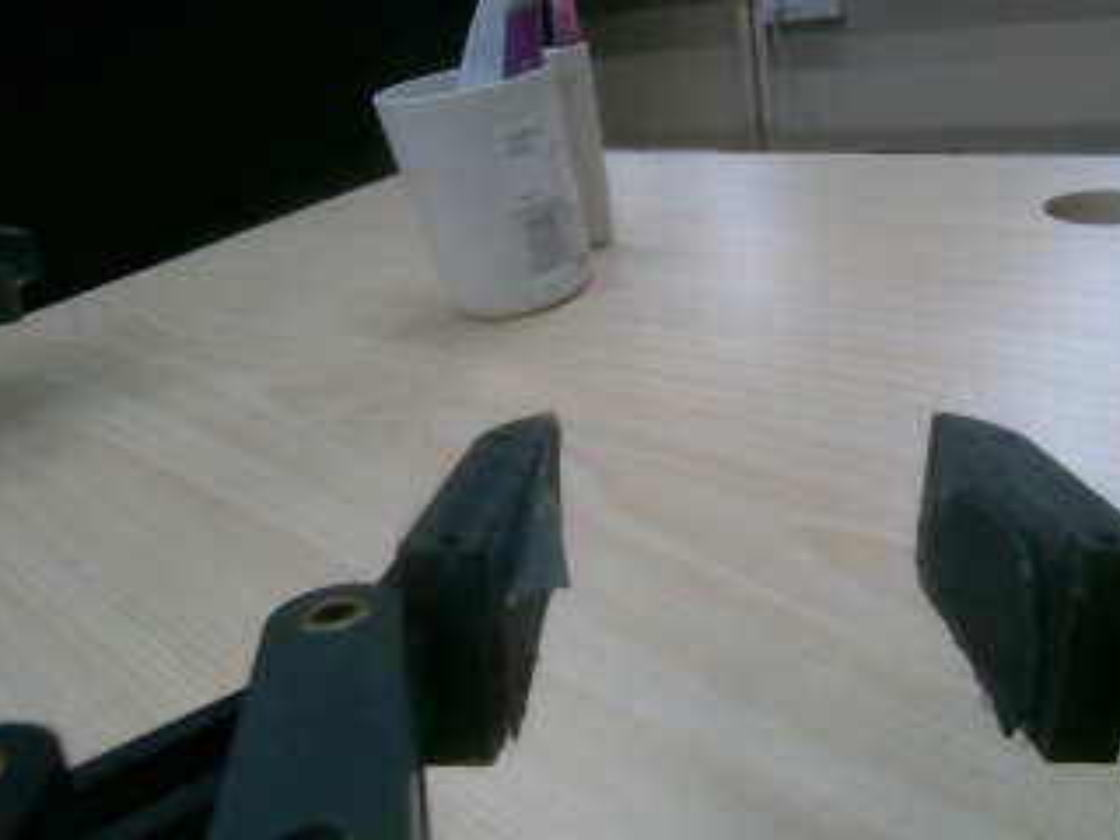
the cup at 498,187 width across: 0.068 metres
